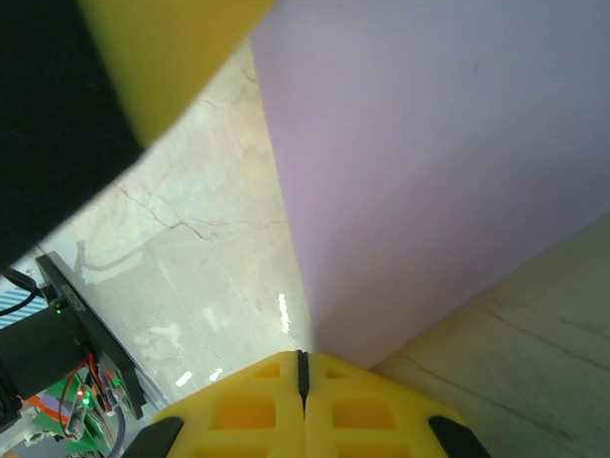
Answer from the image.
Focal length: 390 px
Prompt: Please tell me the depth of the circuit board located at (80, 385) as seen from the camera.
A. 14 inches
B. 31 inches
C. 21 inches
Response: A. 14 inches

Prompt: Would you say the spot at pixel (543, 182) or the spot at pixel (263, 53) is farther from the camera?
A. the spot at pixel (263, 53)
B. the spot at pixel (543, 182)
Response: A. the spot at pixel (263, 53)

Prompt: what depth is the spot at pixel (137, 280) at
A. 12 inches
B. 22 inches
C. 7 inches
Response: C. 7 inches

Prompt: Need depth of the spot at pixel (570, 445) from the camera.
A. 2 inches
B. 1 inch
Response: A. 2 inches

Prompt: Range to the spot at pixel (245, 398)?
A. 11 inches
B. 7 inches
C. 3 inches
D. 4 inches
Response: C. 3 inches

Prompt: is the spot at pixel (374, 371) further away than 2 inches from cam
A. No
B. Yes
Response: B. Yes

Prompt: Given 0.79 inches, is the spot at pixel (600, 72) nearer the camera than that?
A. No
B. Yes
Response: A. No

